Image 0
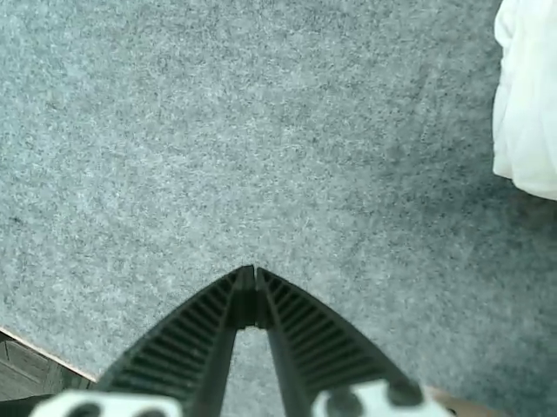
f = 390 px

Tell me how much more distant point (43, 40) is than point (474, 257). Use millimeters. 52
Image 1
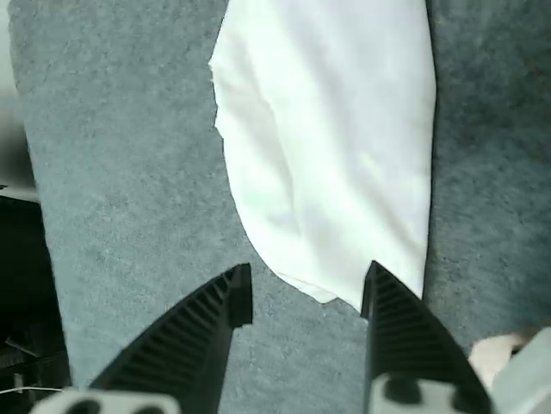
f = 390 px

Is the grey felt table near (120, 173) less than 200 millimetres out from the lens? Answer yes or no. No.
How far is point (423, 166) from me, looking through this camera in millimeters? 231
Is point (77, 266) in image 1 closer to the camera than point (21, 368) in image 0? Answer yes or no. Yes.
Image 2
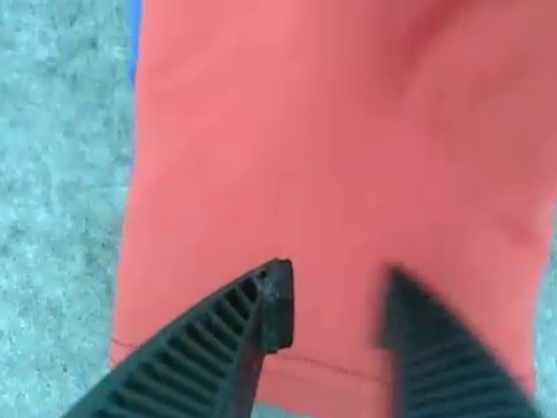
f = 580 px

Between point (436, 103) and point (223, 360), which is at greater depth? point (436, 103)
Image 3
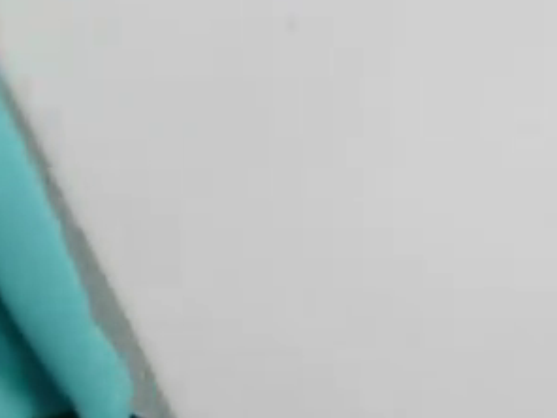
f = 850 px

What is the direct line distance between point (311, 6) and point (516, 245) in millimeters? 134
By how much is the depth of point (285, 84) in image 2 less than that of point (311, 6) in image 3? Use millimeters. 194
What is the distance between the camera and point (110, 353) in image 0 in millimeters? 258
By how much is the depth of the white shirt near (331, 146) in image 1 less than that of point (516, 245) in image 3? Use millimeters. 116
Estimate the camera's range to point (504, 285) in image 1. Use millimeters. 208
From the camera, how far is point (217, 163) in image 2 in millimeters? 184
